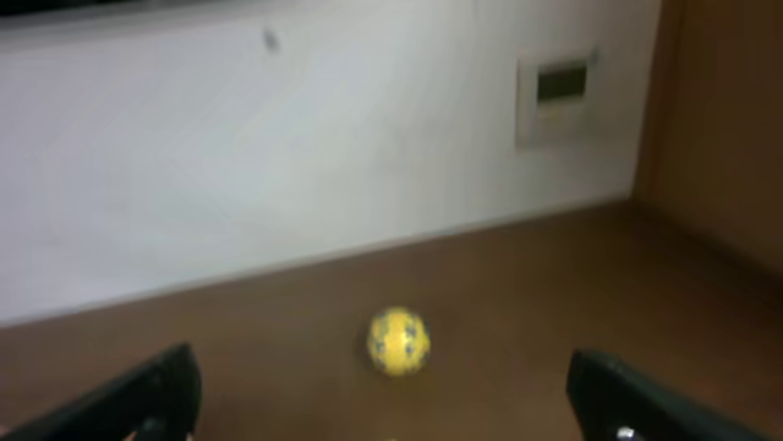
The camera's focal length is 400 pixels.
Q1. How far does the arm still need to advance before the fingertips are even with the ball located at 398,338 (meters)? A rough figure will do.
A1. 0.24

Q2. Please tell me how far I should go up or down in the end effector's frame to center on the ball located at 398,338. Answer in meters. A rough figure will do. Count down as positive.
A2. 0.20

